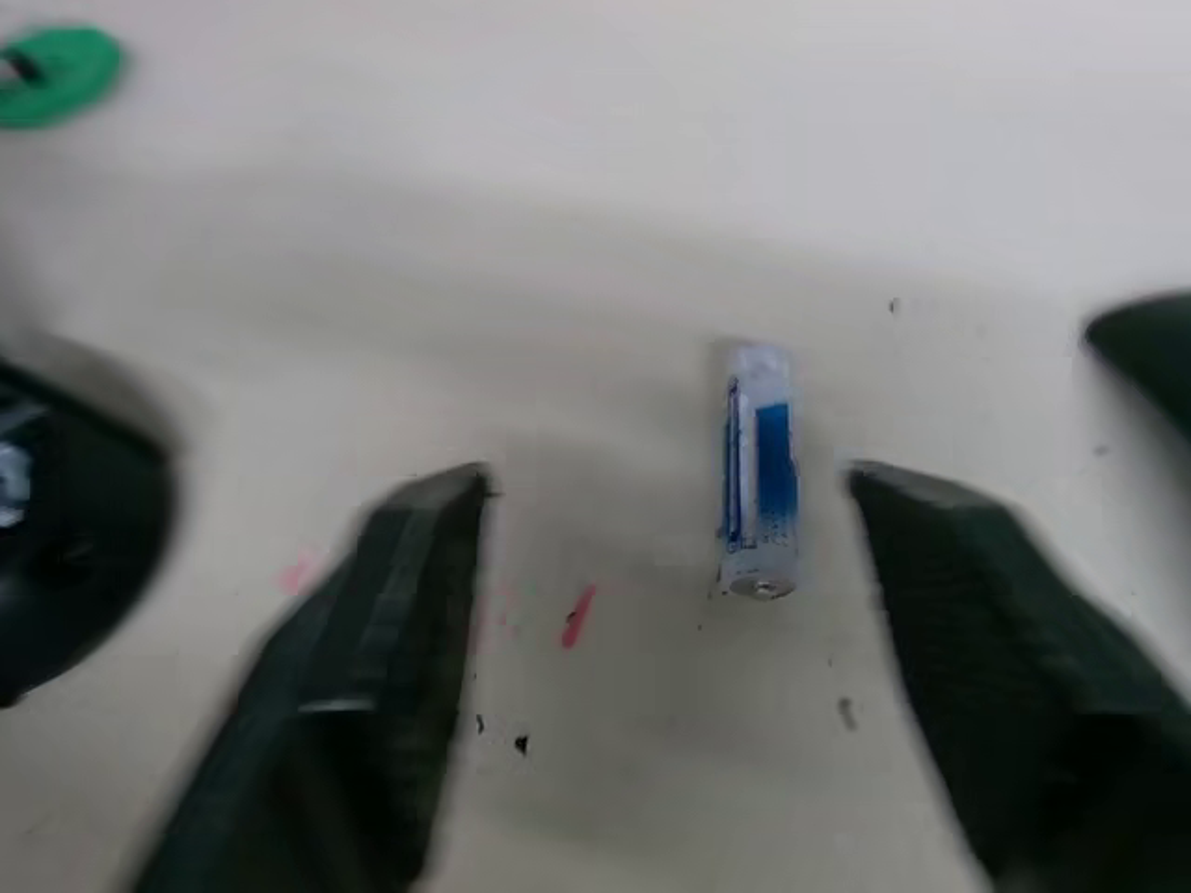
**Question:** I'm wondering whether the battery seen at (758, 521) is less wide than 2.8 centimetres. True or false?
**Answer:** True.

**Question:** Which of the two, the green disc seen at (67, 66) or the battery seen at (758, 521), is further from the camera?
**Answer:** The green disc.

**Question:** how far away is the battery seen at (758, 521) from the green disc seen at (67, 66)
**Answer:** 245 millimetres.

